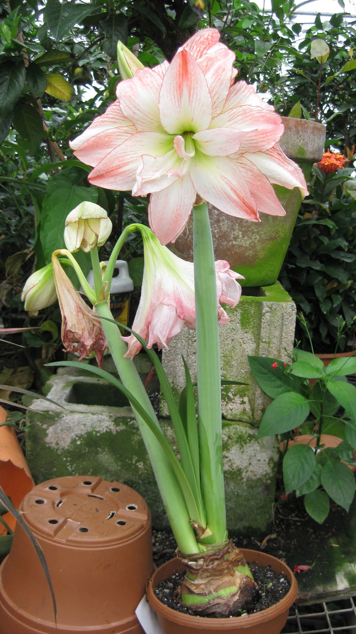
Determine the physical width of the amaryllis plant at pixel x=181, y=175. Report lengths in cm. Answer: 26.1
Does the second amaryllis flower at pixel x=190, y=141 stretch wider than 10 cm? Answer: yes
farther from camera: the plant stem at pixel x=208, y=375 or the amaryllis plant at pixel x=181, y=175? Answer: plant stem
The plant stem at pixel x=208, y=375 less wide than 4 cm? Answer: yes
